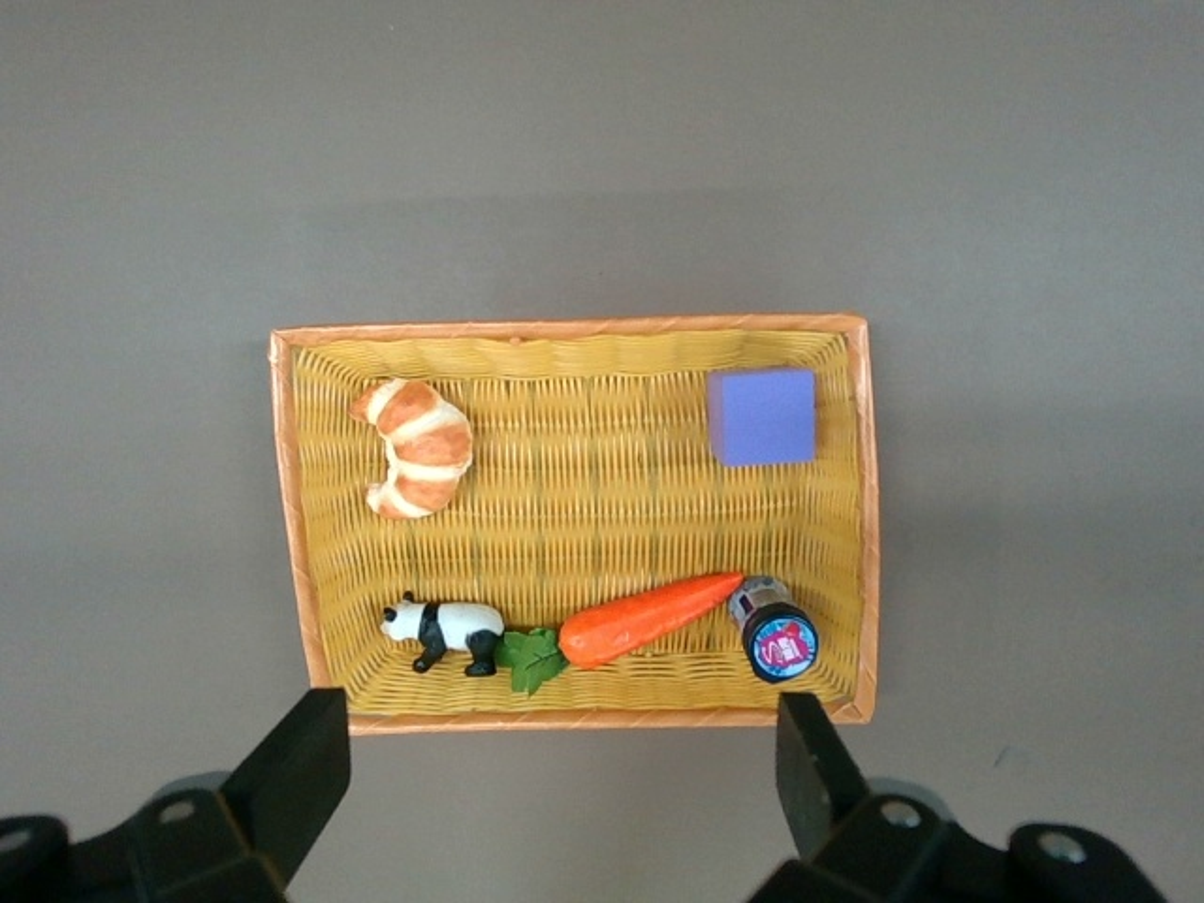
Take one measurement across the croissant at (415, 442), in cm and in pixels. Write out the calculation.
Physical size ≈ 9.7 cm
Edge pixels: (404, 379), (428, 516)
Size in pixels = √((428 − 404)² + (516 − 379)²) = 139 px
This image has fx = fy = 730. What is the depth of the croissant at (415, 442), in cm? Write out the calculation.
Distance from the camera = focal length × physical size / size in pixels = 730 × 9.7 / 139 = 50.9 cm
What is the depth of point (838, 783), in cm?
11.5
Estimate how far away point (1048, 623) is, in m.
0.571
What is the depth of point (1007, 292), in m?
0.539
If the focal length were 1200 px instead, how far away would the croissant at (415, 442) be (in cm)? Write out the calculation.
Distance from the camera = focal length × physical size / size in pixels = 1200 × 9.7 / 139 = 83.7 cm
